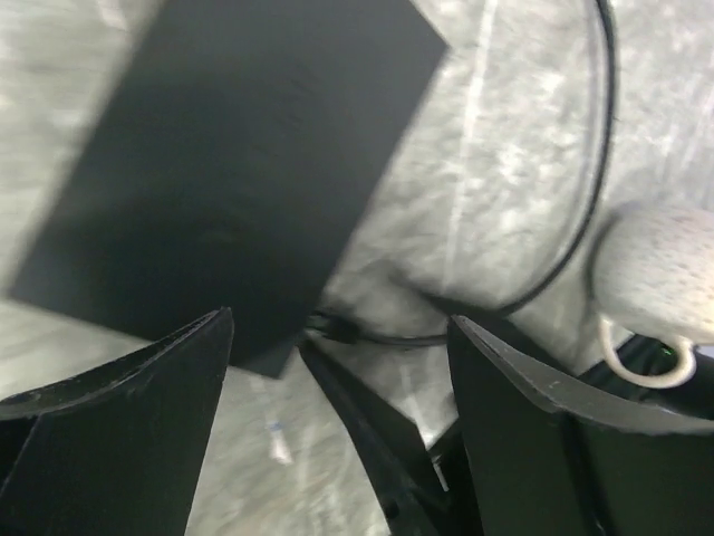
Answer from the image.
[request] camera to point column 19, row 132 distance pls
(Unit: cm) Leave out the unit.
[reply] 13.6
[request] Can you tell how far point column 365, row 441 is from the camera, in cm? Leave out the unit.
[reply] 17.6
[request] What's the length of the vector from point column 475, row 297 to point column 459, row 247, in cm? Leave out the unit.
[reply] 3.9
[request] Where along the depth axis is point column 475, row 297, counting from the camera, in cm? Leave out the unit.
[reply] 27.2
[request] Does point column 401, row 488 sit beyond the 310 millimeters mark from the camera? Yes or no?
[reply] No
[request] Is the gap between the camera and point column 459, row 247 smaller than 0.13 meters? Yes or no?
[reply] No
